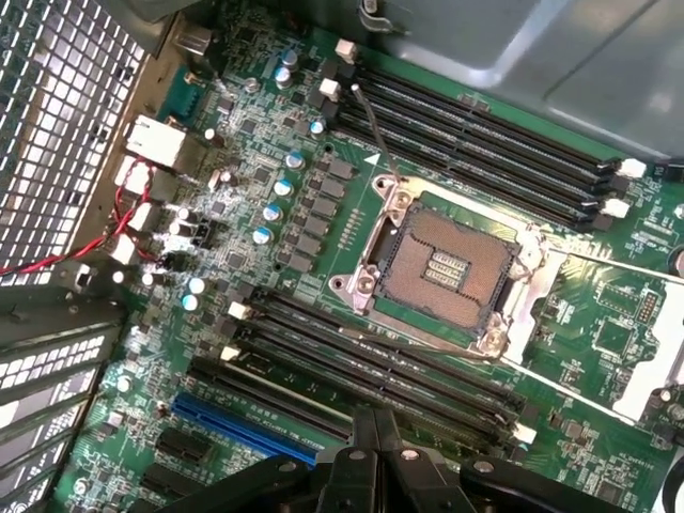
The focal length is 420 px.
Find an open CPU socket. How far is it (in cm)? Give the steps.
Pixel: (449, 267)
Edge pixels: (369, 238), (531, 306)
Apparent span = √((531 − 369)² + (306 − 238)²) = 176 px
Actual span ≈ 8.6 cm
Depth = focal length × actual span ÷ apparent span = 420 × 8.6 ÷ 176 = 20.5 cm
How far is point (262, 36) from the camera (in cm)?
22.0
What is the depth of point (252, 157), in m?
0.220
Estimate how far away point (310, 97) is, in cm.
21.3
